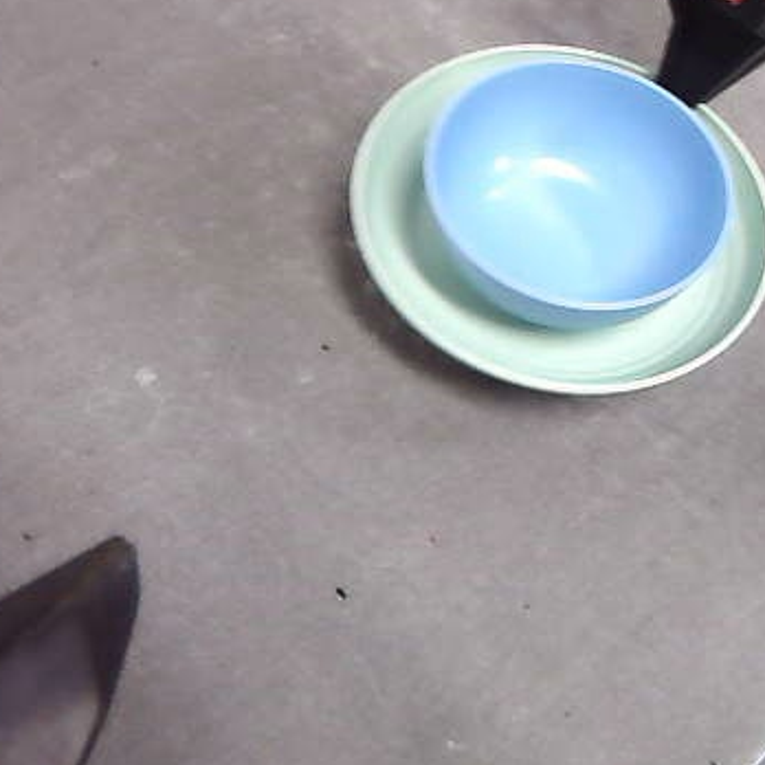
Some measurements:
Guess how far the bowl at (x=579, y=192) is from the lens. Answer in a sentence. -> The depth is 20.9 inches.
Distance from the jaw tips to the plate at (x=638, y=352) along the approach axis? Tell me briefly. -> 13.3 inches.
What lateral offset do the fingertips have to make up to be aligned with the plate? Tell me briefly. -> 2.4 inches to the right.
Is the bowl leftwards compared to the claw? -> No.
